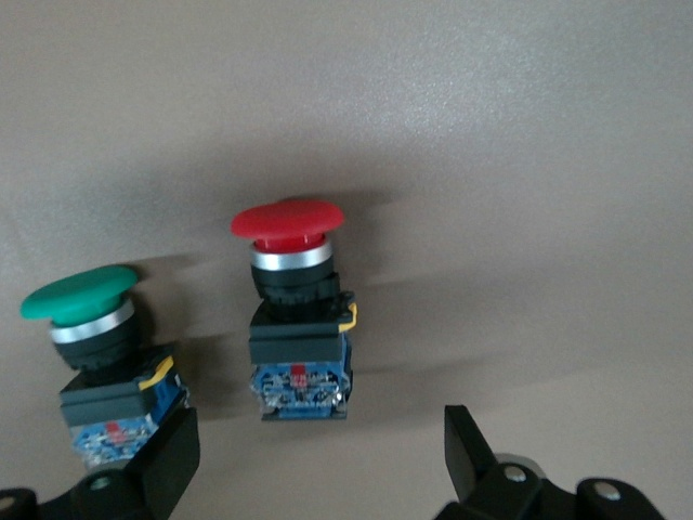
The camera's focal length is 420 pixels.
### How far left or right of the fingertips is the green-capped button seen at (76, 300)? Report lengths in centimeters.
For the green-capped button seen at (76, 300): 8.4 centimeters to the left.

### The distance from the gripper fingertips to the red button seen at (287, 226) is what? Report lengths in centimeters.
Roughly 7.7 centimeters.

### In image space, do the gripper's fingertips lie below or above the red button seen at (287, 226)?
In the picture, the gripper's fingertips are below the red button seen at (287, 226).

